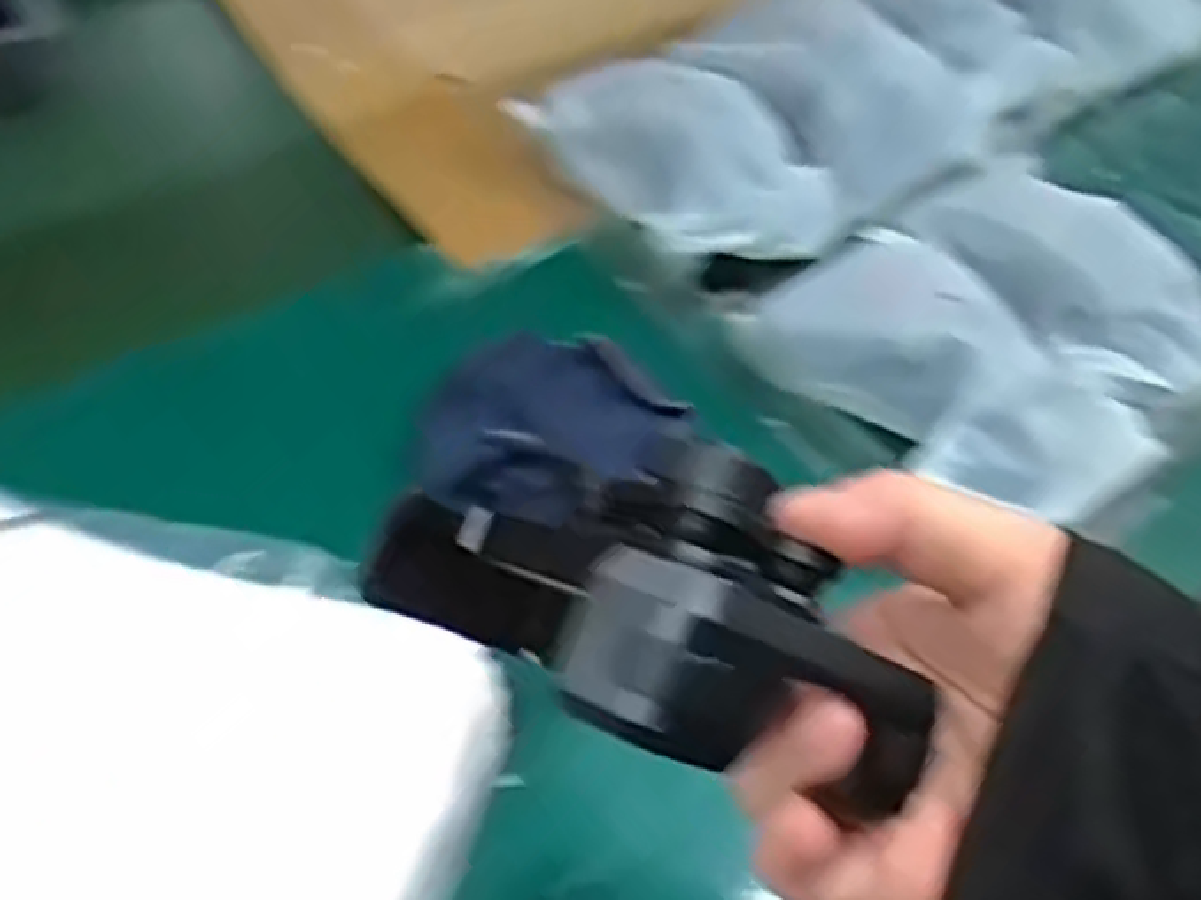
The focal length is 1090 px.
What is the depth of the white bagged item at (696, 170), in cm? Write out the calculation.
Edge pixels: (556, 84), (815, 254)
Real span ≈ 15.4 cm
Span in pixels = √((815 - 556)² + (254 - 84)²) = 310 px
Depth = focal length × real span / span in pixels = 1090 × 15.4 / 310 = 54.1 cm
